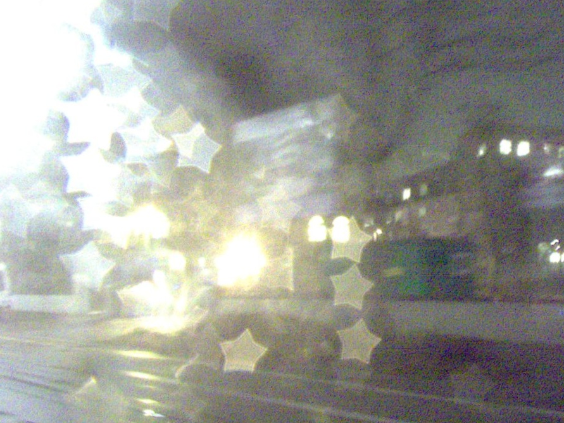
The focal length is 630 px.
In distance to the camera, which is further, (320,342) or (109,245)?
(109,245)

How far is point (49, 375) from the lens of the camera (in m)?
11.4

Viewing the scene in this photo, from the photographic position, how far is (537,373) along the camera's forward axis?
29.5 ft

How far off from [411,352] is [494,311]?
435cm

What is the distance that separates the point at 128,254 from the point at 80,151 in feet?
106

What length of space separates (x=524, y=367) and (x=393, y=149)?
4482mm

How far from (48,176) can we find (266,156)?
61.4 meters

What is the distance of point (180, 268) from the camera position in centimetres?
5036

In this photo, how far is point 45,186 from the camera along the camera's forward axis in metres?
77.2

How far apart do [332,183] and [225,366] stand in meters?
7.72

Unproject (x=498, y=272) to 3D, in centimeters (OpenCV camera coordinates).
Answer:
(496, 134, 1388)

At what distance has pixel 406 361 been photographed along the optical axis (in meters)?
10.2

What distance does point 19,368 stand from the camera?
12.6 meters

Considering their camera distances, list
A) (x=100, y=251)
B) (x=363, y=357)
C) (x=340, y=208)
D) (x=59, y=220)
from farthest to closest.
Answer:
1. (x=59, y=220)
2. (x=100, y=251)
3. (x=340, y=208)
4. (x=363, y=357)

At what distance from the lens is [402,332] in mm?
11629

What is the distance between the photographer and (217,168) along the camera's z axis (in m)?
36.3

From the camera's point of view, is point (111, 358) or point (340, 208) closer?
point (111, 358)

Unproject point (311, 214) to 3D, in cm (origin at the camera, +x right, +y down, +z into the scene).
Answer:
(96, 9, 1963)

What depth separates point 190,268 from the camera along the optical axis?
4531 cm

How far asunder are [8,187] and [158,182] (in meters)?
41.8

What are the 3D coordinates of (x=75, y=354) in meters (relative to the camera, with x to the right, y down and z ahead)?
(-4.87, 3.37, 15.88)

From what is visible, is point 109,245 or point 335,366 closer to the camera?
point 335,366

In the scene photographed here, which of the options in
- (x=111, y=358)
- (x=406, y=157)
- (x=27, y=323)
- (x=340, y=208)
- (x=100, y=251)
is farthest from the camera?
(x=100, y=251)
